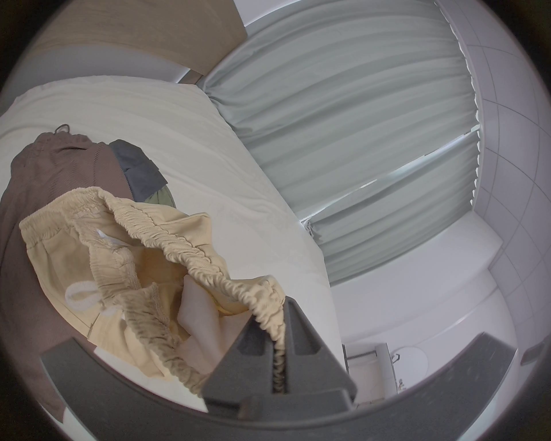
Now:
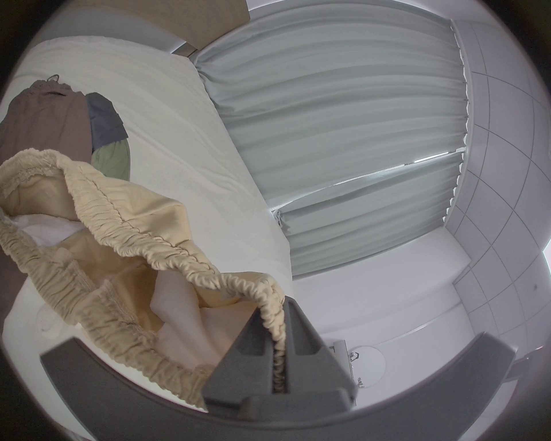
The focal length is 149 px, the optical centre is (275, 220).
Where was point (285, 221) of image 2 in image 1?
[316, 230]
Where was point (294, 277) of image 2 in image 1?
[331, 284]
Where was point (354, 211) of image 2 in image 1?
[384, 211]
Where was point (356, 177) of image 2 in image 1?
[381, 177]
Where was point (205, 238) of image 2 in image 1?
[255, 267]
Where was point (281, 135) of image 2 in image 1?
[302, 148]
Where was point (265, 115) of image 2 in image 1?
[283, 131]
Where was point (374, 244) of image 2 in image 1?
[406, 240]
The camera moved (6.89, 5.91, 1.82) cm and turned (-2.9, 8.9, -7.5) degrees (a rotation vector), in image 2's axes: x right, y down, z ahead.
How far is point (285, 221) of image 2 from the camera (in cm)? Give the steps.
Match in image 1: (316, 230)
Lens distortion: small
Without the rotation = (316, 230) rotated by (2.9, -8.9, 7.5) degrees = (291, 226)
Shift in x = 291 − 285 = 6 px, too small to triangulate
Depth by eye ≈ 153.7 cm
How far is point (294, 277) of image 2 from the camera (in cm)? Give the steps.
Match in image 1: (331, 284)
Lens distortion: small
Without the rotation = (331, 284) rotated by (2.9, -8.9, 7.5) degrees = (297, 278)
Shift in x = 297 − 294 = 3 px, too small to triangulate
Depth by eye ≈ 224.3 cm
